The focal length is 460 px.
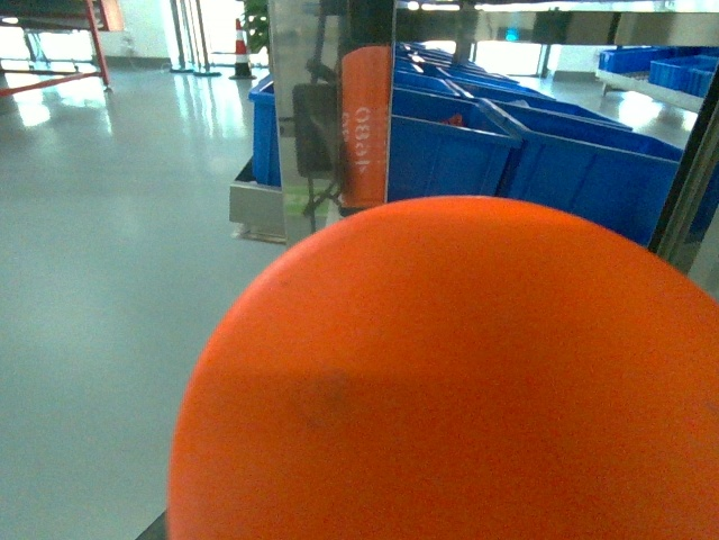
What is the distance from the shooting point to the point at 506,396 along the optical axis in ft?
0.21

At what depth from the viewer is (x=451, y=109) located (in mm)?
1070

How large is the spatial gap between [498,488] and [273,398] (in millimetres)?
34

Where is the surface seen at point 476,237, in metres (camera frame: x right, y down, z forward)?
(0.019, -0.007, 0.078)

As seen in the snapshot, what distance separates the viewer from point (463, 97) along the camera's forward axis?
1197 millimetres

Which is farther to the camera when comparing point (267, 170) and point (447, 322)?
point (267, 170)

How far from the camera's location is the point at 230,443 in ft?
0.22

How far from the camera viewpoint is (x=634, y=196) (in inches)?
34.44

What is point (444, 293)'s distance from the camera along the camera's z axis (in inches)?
2.80

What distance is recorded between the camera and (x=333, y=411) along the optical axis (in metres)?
0.07

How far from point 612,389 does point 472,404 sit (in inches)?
0.81

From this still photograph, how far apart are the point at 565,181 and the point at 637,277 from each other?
33.92 inches

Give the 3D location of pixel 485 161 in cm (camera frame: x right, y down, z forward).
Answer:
(21.6, -21.2, 81.7)

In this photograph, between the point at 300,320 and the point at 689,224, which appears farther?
the point at 689,224

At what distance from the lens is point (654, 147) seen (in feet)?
3.61

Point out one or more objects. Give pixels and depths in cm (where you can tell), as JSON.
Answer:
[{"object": "capacitor", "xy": [451, 372], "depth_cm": 6.5}, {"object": "upright orange cylinder", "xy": [364, 124]}]

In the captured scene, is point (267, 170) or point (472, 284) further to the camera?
point (267, 170)
